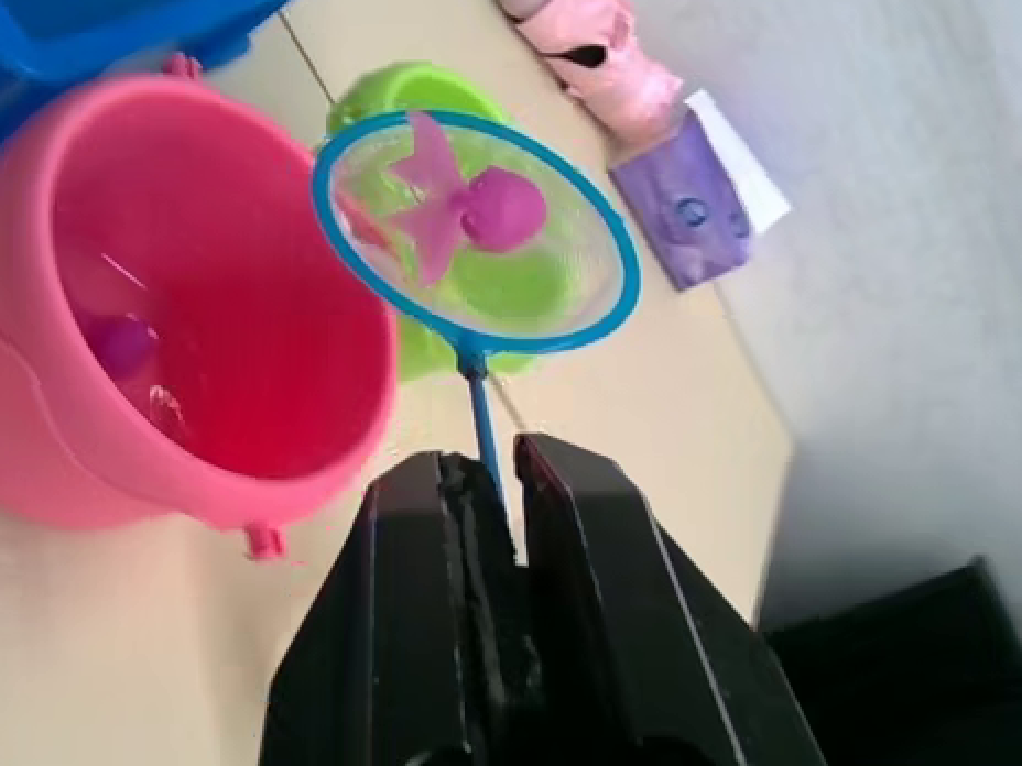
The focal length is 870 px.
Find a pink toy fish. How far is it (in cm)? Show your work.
Pixel: (498, 210)
Opposite edges: (420, 113), (489, 251)
Span in the image = √((489 - 420)² + (251 - 113)²) = 154 px
Real span ≈ 3.5 cm
Depth = focal length · real span / span in the image = 870 · 3.5 / 154 = 19.8 cm
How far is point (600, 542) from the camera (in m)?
0.07
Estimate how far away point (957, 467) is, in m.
0.80
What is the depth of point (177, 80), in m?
0.20
